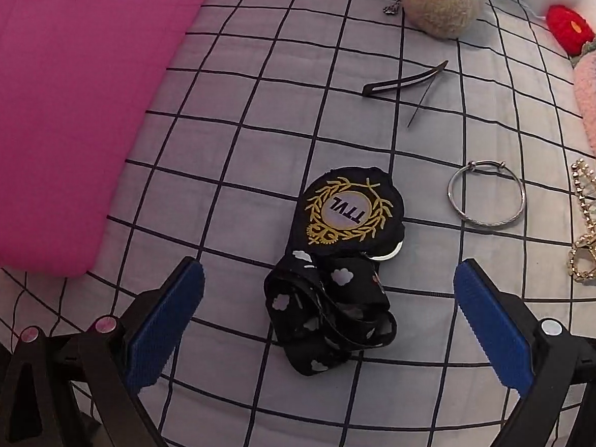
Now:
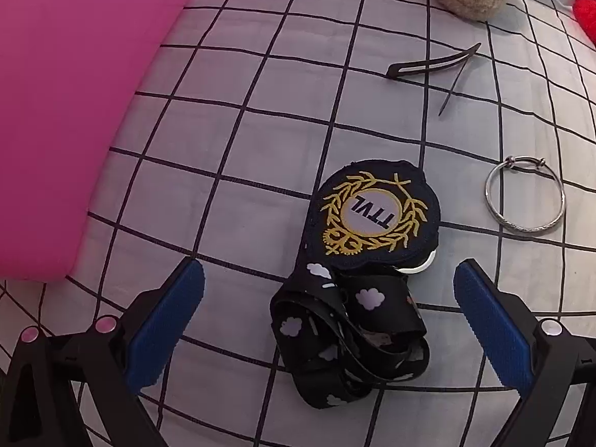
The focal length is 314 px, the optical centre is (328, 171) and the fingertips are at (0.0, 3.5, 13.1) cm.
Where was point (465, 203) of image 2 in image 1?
[428, 202]
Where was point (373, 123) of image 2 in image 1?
[350, 136]
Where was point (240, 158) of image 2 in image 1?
[238, 167]
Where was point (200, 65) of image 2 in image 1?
[201, 87]
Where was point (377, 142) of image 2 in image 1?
[353, 152]
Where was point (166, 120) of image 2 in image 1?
[173, 135]
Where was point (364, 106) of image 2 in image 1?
[342, 121]
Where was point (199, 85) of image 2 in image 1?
[202, 104]
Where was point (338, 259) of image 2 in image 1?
[318, 248]
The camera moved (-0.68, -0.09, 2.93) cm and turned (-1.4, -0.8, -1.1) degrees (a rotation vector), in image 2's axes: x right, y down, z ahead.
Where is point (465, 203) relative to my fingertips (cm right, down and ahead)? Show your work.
Match in image 1: (428, 202)
Lens distortion: too large to triangulate
Estimated depth ≈ 14.1 cm
Right of the camera ≈ 6.6 cm
Down from the camera ≈ 1.6 cm
Offset = (right, down, depth) − fingertips = (6.6, 1.6, 14.1) − (0.0, 3.5, 13.1) = (6.6, -1.9, 1.0) cm
Between the fingers? no
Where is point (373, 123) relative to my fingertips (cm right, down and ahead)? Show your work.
Match in image 1: (350, 136)
Lens distortion: small
Without the rotation = (350, 136) rotated by (1.4, 0.8, 1.1) degrees = (355, 129)
Parallax in x = 355 − 373 = -18 px
Pixels from centre = 355 − 328 = 27 px
Depth = (focal length × move right − pixels from centre × move ahead) ÷ parallax = (314 × (-0.68) − 27 × 2.93) ÷ (-18) = (-213.52 − 79.11) ÷ (-18) = -292.63 ÷ (-18) = 16.3 cm
Right of the camera = (x − centre x) × depth ÷ focal length = (373 − 328) × 16.3 ÷ 314 = 2.3 cm
Down from the camera = (y − centre y) × depth ÷ focal length = (123 − 171) × 16.3 ÷ 314 = -2.5 cm
Offset = (right, down, depth) − fingertips = (2.3, -2.5, 16.3) − (0.0, 3.5, 13.1) = (2.3, -6.0, 3.2) cm
Between the fingers? no
